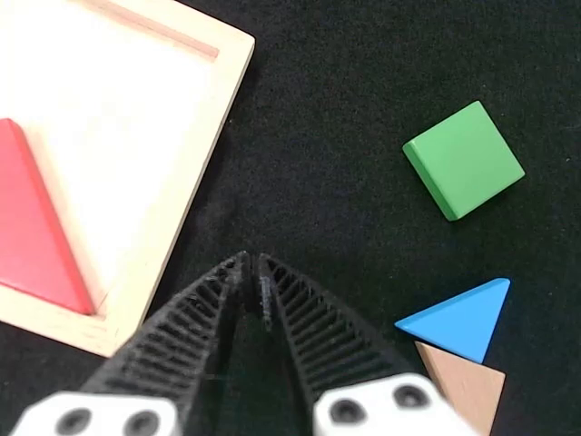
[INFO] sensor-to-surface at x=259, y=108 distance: 16.1 cm
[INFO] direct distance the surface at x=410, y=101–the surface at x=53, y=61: 13.8 cm
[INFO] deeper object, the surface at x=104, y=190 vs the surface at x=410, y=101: the surface at x=410, y=101
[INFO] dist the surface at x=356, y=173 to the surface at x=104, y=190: 9.4 cm
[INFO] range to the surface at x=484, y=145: 16.4 cm
